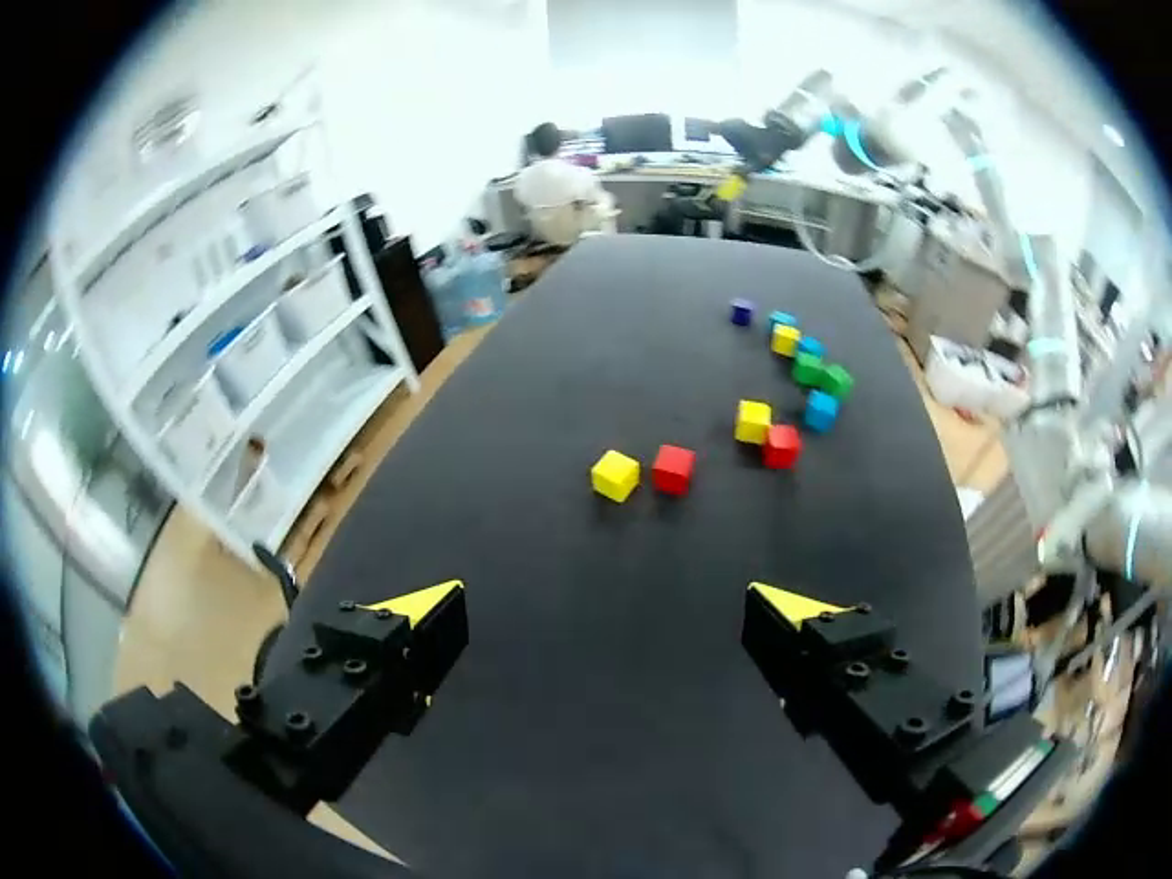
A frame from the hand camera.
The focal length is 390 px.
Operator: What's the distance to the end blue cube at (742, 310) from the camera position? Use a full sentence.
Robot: The end blue cube at (742, 310) has a depth from the camera of 53.2 cm.
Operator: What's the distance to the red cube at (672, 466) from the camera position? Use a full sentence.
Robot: The red cube at (672, 466) has a depth from the camera of 34.2 cm.
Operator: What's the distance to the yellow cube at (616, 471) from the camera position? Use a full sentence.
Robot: The yellow cube at (616, 471) has a depth from the camera of 34.4 cm.
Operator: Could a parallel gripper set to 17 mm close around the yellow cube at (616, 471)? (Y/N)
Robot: N
